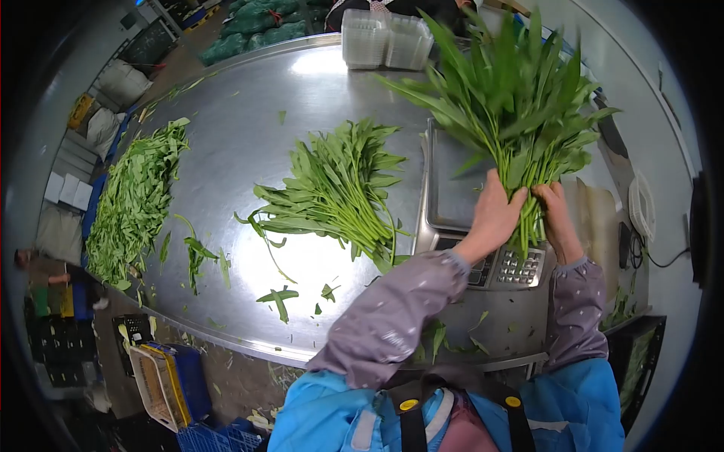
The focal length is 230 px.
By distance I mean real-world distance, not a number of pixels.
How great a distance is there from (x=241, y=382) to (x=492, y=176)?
5.688 ft

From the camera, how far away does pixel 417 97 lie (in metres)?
0.323

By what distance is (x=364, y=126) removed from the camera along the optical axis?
0.530 m

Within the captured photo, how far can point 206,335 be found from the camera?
0.466m

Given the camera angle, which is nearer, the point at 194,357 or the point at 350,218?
the point at 350,218

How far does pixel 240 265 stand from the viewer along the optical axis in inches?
21.02

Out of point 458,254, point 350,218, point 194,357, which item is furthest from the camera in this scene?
point 194,357

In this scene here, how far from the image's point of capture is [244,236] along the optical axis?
0.550 meters

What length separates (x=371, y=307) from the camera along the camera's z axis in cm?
27.1

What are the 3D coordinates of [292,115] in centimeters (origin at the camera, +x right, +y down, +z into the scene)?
(-18.8, -35.1, 62.2)

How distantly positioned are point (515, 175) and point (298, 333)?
1.702 feet

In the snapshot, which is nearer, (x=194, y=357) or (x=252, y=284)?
(x=252, y=284)

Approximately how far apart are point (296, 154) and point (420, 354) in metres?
0.561

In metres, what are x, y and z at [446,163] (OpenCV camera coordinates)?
(0.182, -0.134, 0.421)

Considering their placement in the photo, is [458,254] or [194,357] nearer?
[458,254]

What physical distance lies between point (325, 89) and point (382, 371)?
0.755m

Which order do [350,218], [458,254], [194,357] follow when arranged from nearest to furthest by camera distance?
[458,254], [350,218], [194,357]

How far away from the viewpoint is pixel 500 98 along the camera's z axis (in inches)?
7.65

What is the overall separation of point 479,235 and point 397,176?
31.7 cm

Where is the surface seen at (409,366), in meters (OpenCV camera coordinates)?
(0.122, 0.304, 0.444)

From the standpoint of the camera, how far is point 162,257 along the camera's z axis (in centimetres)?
57.0

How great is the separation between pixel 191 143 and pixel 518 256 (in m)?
1.070

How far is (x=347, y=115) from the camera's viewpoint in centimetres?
61.0
